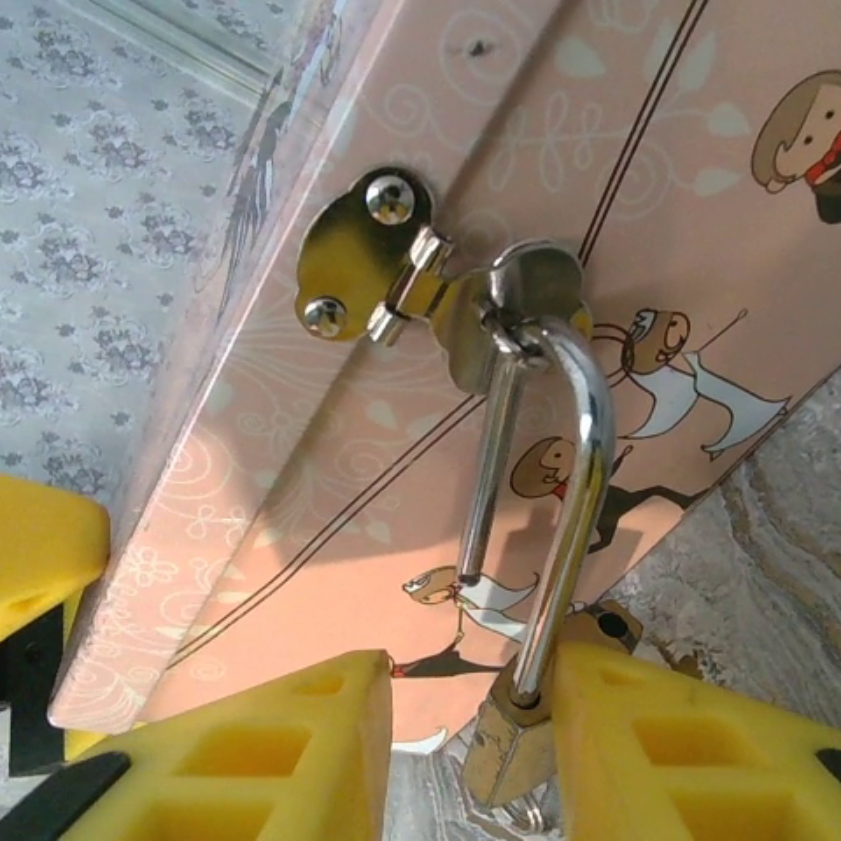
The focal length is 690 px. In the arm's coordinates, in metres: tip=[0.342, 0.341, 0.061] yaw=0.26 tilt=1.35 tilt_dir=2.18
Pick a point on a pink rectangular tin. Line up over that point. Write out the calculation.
Pink rectangular tin: pixel (480, 106)
Going straight down, the gripper lands at: (509, 689)
Error right in the image ≈ 0.053 m, after correcting for the viewing angle (in raw pixels, the point is left of the landing spot)
Error up in the image ≈ 0.035 m
Image right, in the arm's axes = (cos(yaw), sin(yaw)) = (cos(0.26), sin(0.26)) = (0.966, 0.257)
Image up, in the arm's axes = (-sin(yaw), cos(yaw)) = (-0.257, 0.966)
Move = error right × image right + error up × image up = 0.053 × (0.966, 0.257) + 0.035 × (-0.257, 0.966) = (0.042, 0.047) m
New position = tip + move = (0.342, 0.341) + (0.042, 0.047) = (0.384, 0.388) m
Distance to move = √(0.042² + 0.047²) = 0.063 m
Already lined up (within 0.02 m)? 0.063 ≥ 0.02, so no
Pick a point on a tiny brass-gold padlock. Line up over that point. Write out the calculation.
Tiny brass-gold padlock: pixel (507, 759)
Going straight down, the gripper lands at: (509, 689)
Error right in the image ≈ -0.008 m
Error up in the image ≈ -0.007 m
Image right, in the arm's axes = (cos(yaw), sin(yaw)) = (cos(0.26), sin(0.26)) = (0.966, 0.257)
Image up, in the arm's axes = (-sin(yaw), cos(yaw)) = (-0.257, 0.966)
Move = error right × image right + error up × image up = -0.008 × (0.966, 0.257) + (-0.007) × (-0.257, 0.966) = (-0.006, -0.009) m
New position = tip + move = (0.342, 0.341) + (-0.006, -0.009) = (0.336, 0.332) m
Distance to move = √((-0.006)² + (-0.009)²) = 0.011 m
Already lined up (within 0.02 m)? 0.011 < 0.02, so yes
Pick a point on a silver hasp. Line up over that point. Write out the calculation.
Silver hasp: pixel (367, 254)
Going straight down, the gripper lands at: (509, 689)
Error right in the image ≈ 0.033 m, after correcting for the viewing angle (in raw pixels, the point is left of the landing spot)
Error up in the image ≈ 0.031 m
Image right, in the arm's axes = (cos(yaw), sin(yaw)) = (cos(0.26), sin(0.26)) = (0.966, 0.257)
Image up, in the arm's axes = (-sin(yaw), cos(yaw)) = (-0.257, 0.966)
Move = error right × image right + error up × image up = 0.033 × (0.966, 0.257) + 0.031 × (-0.257, 0.966) = (0.024, 0.038) m
New position = tip + move = (0.342, 0.341) + (0.024, 0.038) = (0.366, 0.379) m
Distance to move = √(0.024² + 0.038²) = 0.045 m
Already lined up (within 0.02 m)? 0.045 ≥ 0.02, so no
